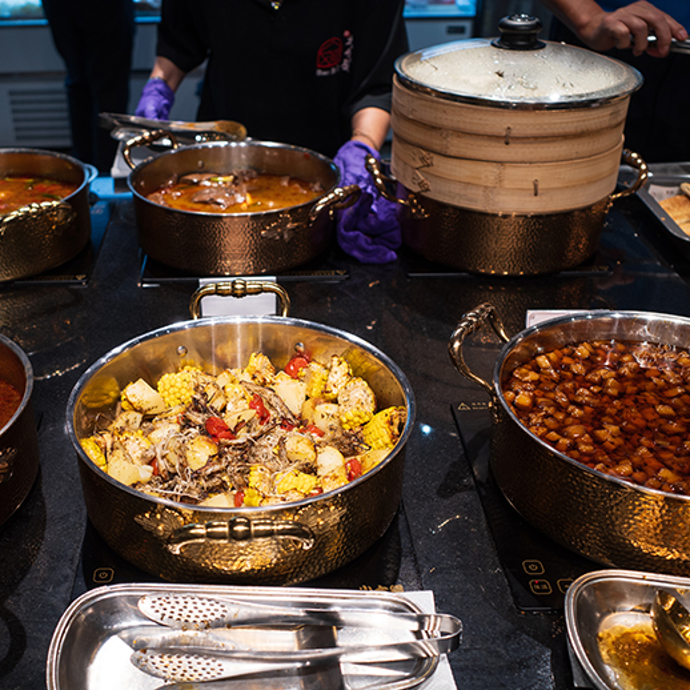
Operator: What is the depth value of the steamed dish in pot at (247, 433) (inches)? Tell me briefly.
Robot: It's roughly 35.7 in from the lens.
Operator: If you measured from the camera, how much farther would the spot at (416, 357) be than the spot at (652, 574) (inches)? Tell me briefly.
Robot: It's 15.2 in deeper.
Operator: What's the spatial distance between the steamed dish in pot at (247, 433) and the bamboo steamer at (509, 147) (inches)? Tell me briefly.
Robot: Just about 20.9 in.
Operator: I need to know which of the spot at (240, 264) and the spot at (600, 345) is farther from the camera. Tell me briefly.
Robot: I think the spot at (240, 264).
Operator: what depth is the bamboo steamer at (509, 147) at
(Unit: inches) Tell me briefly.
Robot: Maybe 44.5 in.
